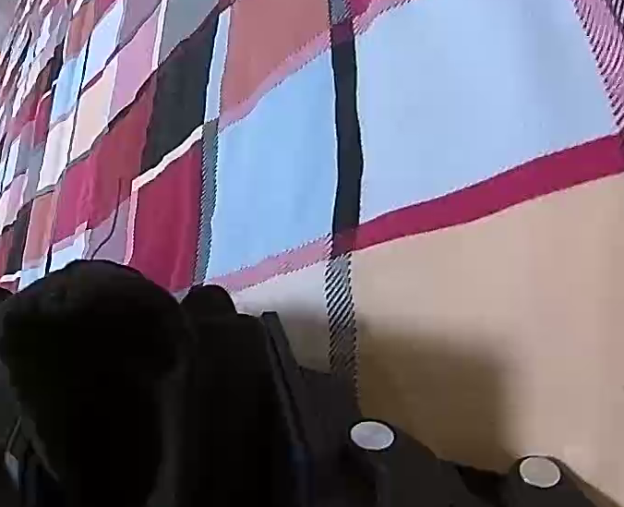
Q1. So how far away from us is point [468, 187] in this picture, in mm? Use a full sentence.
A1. Measured from the camera, point [468, 187] is 111 mm away.

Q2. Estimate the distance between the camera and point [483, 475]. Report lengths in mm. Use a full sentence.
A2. Looking through the camera, point [483, 475] is about 86 mm away.

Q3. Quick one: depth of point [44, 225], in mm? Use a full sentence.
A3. The distance from the camera to point [44, 225] comes out to 379 mm.

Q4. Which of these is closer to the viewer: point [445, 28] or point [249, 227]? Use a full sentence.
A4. Between point [445, 28] and point [249, 227], the lens is nearest to point [445, 28].

